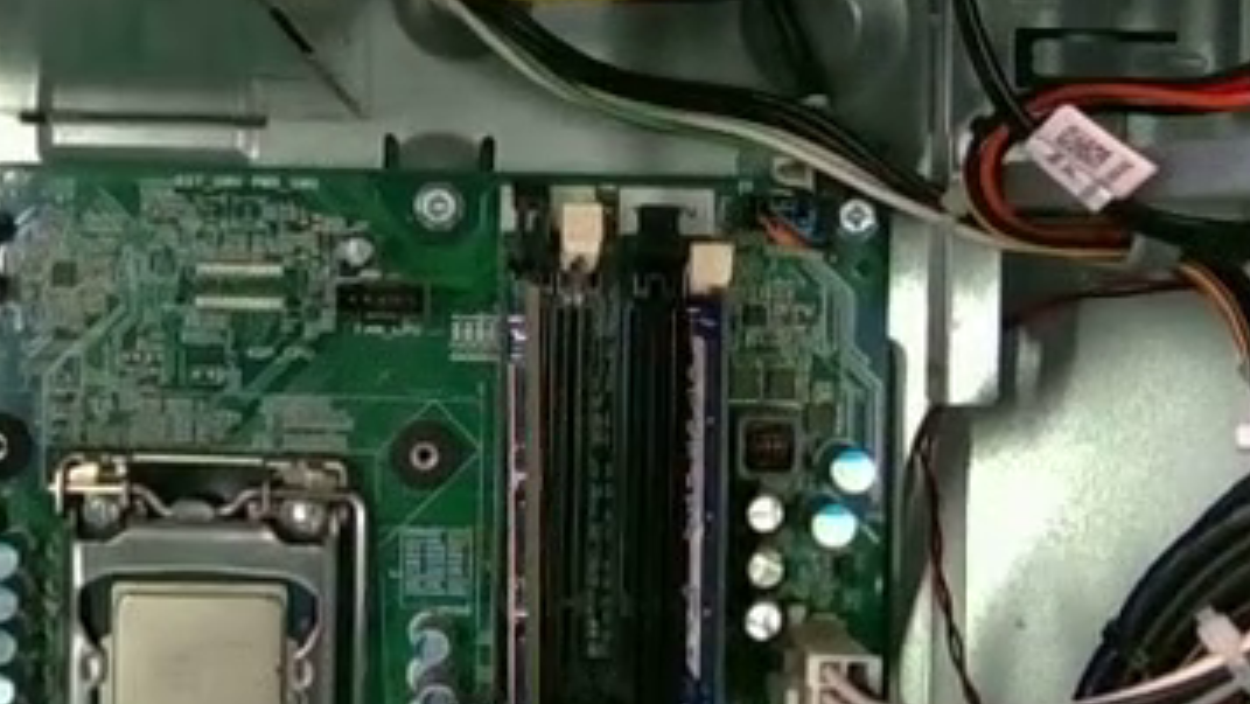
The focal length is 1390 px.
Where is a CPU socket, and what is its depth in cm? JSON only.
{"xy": [218, 625], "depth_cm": 23.4}
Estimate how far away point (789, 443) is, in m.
0.234
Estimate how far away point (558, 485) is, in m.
0.234
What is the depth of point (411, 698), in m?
0.239
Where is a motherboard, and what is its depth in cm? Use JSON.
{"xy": [15, 530], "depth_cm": 24.0}
